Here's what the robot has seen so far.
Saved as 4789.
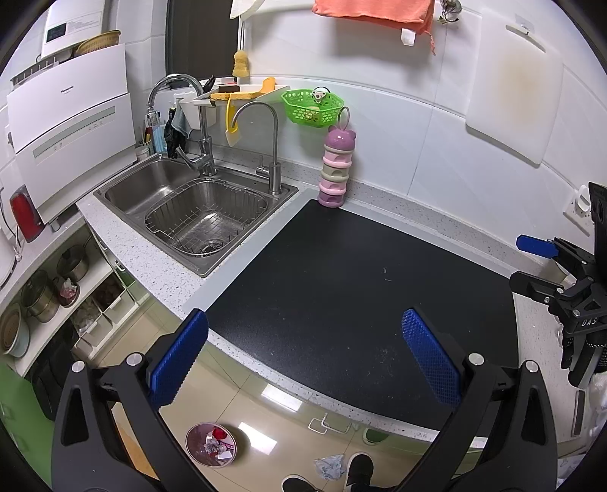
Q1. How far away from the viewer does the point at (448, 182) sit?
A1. ~0.514 metres

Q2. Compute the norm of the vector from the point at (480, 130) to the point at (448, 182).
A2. ~0.175 metres

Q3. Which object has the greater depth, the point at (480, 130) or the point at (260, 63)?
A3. the point at (260, 63)

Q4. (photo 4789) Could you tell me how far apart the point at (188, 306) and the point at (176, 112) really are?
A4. ~0.755 metres

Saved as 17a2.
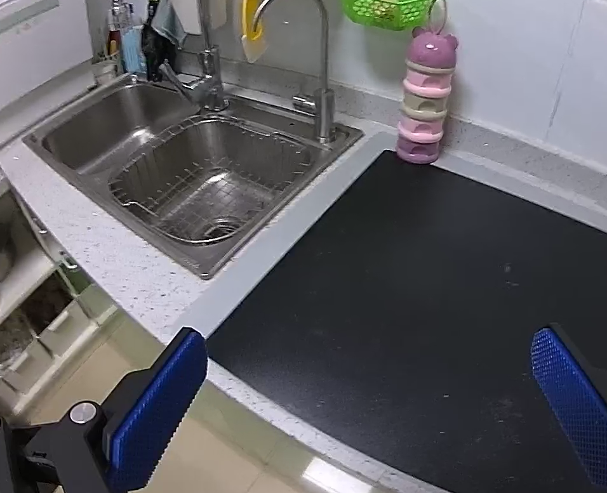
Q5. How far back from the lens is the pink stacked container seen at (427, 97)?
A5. ~0.524 metres

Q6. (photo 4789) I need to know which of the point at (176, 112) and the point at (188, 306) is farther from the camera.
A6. the point at (176, 112)

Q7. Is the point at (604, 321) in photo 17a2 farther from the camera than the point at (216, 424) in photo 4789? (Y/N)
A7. N

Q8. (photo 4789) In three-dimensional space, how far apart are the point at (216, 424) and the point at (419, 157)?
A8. ~1.153 metres

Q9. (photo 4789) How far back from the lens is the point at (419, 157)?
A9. ~0.521 metres

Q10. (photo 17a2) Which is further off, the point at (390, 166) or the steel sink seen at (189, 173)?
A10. the steel sink seen at (189, 173)

